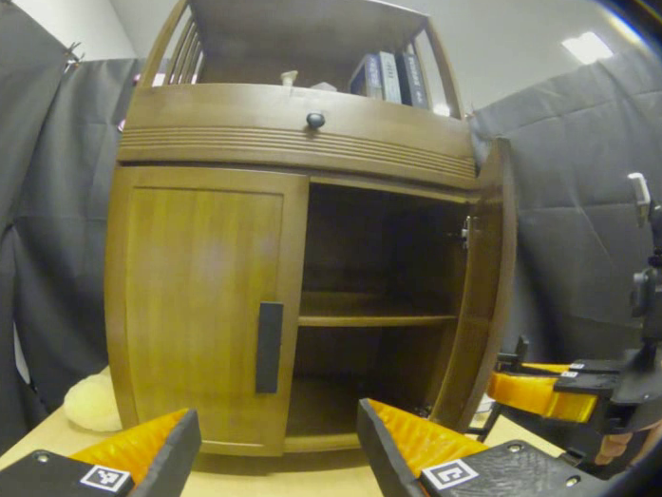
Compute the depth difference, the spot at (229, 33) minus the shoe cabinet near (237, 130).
0.207m more distance.
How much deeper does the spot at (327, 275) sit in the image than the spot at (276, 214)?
Close to 0.511m.
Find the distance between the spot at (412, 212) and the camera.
0.780m.
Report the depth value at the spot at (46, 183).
The camera is 0.743m from the spot at (46, 183).
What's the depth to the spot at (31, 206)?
I'd say 0.710m.
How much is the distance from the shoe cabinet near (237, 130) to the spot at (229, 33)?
Roughly 0.562m.
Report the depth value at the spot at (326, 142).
Roughly 0.478m.
